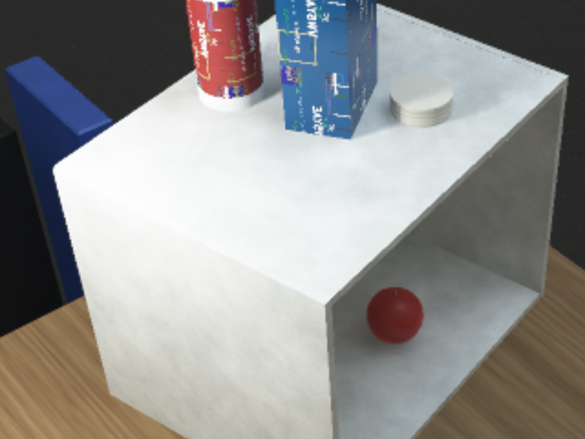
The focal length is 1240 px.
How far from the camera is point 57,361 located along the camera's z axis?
4.686 ft

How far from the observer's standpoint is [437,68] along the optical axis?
4.220ft

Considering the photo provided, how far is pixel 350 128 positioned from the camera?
1191 millimetres

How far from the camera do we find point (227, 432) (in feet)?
4.14

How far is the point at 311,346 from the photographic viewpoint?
1.07 metres

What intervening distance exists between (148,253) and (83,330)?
1.104ft

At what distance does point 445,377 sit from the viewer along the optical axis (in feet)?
4.46

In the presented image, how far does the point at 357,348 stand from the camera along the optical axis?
4.599 feet

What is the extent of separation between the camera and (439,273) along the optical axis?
1.49 metres

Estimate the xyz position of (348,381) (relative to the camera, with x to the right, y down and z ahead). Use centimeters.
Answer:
(6.0, 17.8, 136.4)

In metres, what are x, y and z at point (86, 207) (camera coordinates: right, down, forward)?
(-0.189, -0.009, 1.186)

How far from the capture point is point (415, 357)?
54.52 inches

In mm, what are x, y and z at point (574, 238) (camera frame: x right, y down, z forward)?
(646, 40, 2801)
